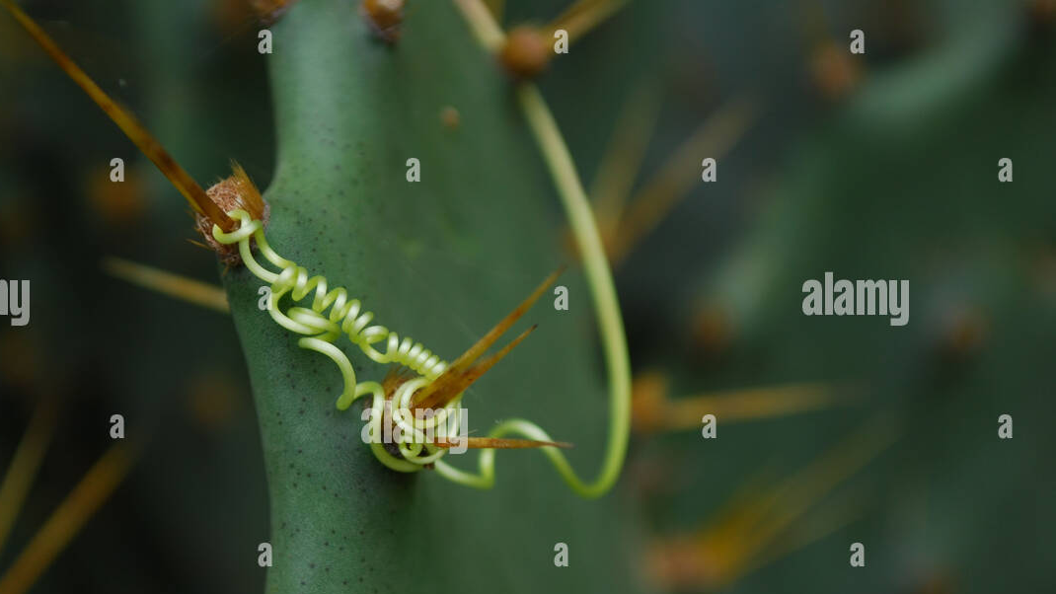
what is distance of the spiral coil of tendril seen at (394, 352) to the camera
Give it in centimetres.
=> 20.0 cm.
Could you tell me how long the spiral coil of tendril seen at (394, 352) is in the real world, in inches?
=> It measures roughly 2.0 in.
